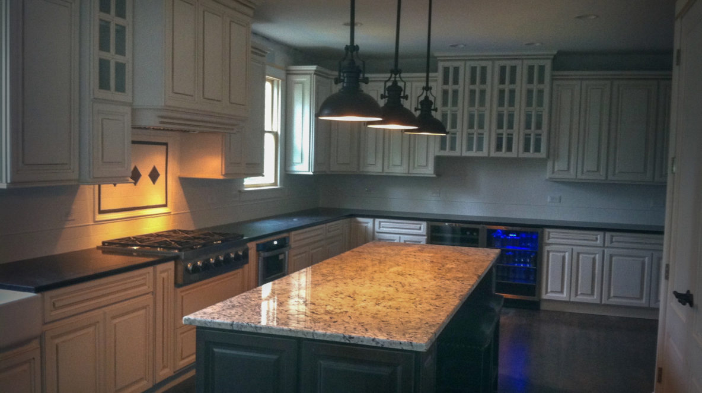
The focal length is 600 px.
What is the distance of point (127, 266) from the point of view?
333cm

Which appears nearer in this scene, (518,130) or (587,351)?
(587,351)

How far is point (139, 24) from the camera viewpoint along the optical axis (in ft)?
12.4

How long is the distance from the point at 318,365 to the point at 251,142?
3.21 meters

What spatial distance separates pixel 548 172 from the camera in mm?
6391

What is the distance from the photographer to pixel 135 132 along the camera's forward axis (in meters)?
4.21

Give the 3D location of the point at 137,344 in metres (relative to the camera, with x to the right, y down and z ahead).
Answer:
(-1.25, 0.87, 3.50)

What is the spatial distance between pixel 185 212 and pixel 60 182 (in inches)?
65.1

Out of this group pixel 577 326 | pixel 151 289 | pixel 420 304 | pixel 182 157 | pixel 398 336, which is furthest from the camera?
pixel 577 326

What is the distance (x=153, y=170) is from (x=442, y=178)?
3.63 metres

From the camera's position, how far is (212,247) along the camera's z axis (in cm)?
406

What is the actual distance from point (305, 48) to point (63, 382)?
449cm

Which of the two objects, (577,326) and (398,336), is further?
(577,326)

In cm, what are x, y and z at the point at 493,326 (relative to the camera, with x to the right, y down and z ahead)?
(80, 73, 335)

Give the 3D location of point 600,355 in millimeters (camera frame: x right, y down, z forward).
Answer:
(2012, 1282, 4797)

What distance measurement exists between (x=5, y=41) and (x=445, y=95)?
4.59 metres

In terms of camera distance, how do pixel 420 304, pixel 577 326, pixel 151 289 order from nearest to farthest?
pixel 420 304 < pixel 151 289 < pixel 577 326

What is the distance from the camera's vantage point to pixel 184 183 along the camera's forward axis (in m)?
4.84

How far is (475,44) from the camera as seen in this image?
6027mm

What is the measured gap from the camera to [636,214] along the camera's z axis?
251 inches

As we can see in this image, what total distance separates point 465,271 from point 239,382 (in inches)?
60.8

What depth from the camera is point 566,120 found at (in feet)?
20.6

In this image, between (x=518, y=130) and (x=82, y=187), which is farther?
(x=518, y=130)
